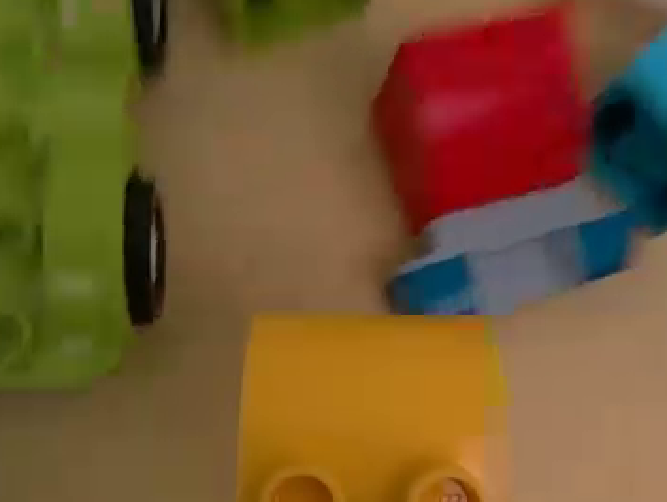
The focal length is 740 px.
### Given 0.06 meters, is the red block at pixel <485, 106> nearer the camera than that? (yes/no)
No.

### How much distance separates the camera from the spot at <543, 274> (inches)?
5.2 inches.

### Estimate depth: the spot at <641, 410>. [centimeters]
13.9 centimeters.

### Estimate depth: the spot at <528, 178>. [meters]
0.130 meters.

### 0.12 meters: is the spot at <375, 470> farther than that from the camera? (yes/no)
No.

